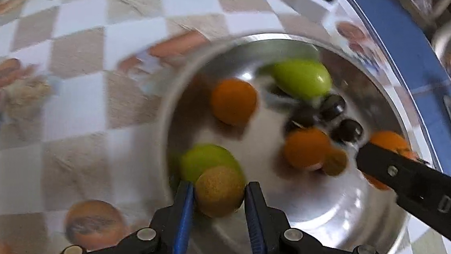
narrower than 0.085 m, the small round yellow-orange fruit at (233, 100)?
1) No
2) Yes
2) Yes
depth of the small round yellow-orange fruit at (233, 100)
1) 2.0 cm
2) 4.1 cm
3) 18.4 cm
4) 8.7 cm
3) 18.4 cm
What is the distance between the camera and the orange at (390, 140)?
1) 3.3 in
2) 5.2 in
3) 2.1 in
2) 5.2 in
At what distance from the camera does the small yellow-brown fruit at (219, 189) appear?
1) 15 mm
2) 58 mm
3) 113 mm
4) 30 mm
3) 113 mm
